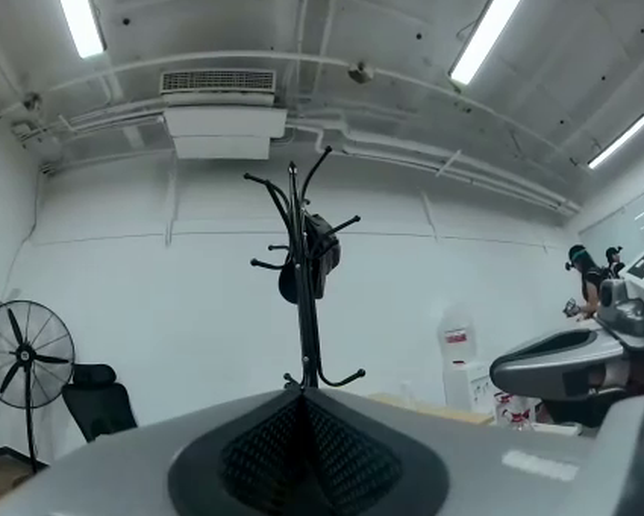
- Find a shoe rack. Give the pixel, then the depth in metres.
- The camera can't see the shoe rack from here.
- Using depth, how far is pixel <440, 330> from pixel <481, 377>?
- Roughly 0.53 meters
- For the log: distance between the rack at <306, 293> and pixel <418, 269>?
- Roughly 1.78 meters
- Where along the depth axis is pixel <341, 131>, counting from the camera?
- Roughly 1.79 meters
